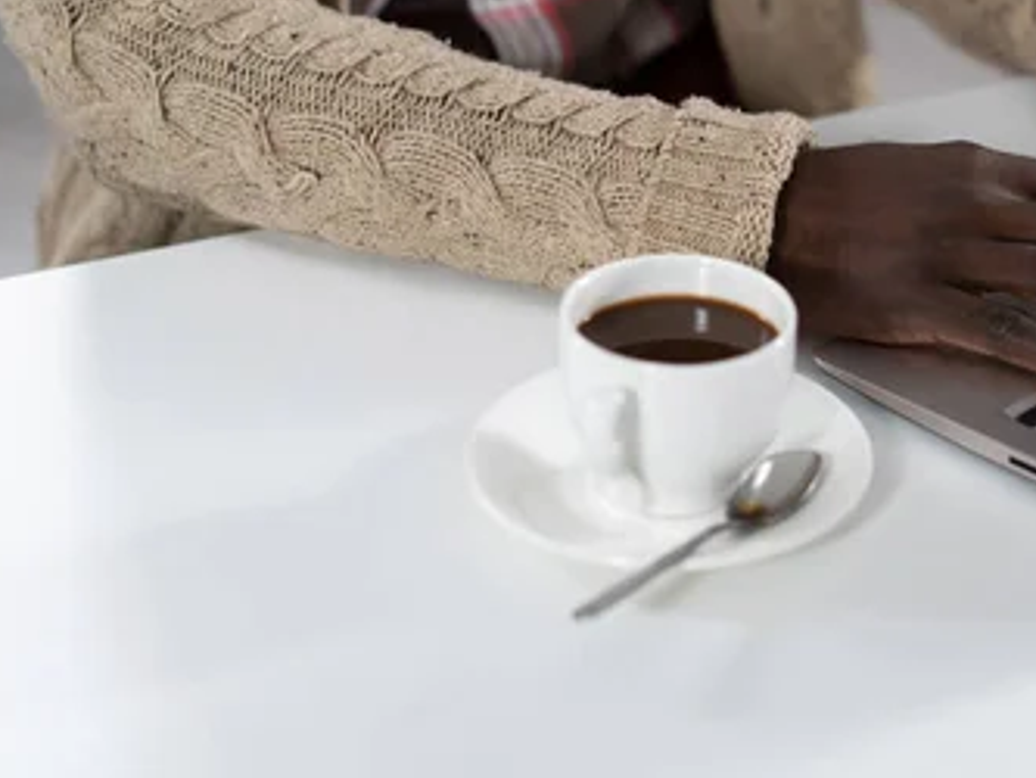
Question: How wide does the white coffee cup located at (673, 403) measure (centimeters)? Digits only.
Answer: 7.9

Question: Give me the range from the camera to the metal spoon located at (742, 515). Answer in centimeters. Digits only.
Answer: 114.5

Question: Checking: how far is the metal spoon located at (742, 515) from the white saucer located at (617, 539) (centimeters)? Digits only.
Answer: 4.5

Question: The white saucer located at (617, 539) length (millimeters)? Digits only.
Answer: 144

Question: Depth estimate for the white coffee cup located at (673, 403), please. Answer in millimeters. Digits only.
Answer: 1114

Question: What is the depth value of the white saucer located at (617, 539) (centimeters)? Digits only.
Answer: 113.7

